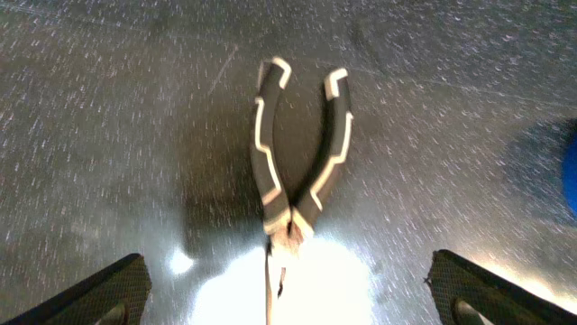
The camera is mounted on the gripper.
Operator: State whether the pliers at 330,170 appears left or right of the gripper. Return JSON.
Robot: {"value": "right"}
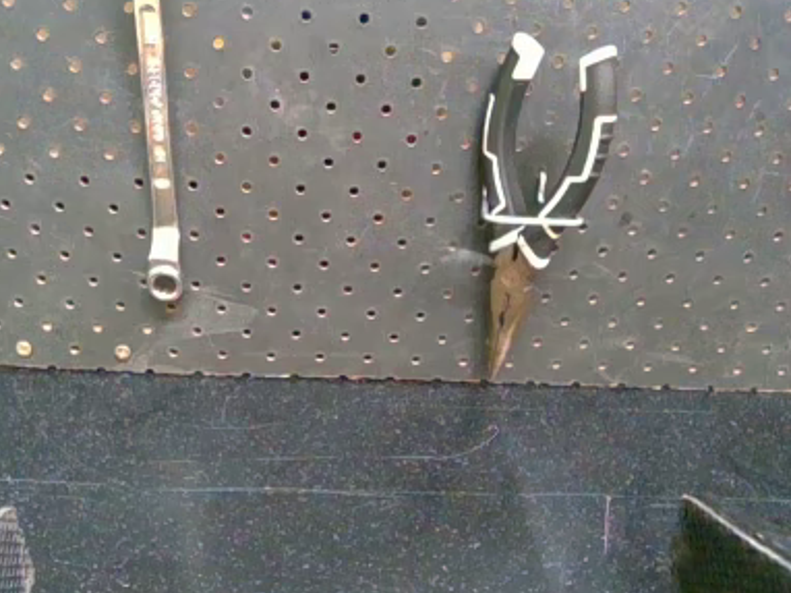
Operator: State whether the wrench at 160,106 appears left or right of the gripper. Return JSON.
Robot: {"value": "left"}
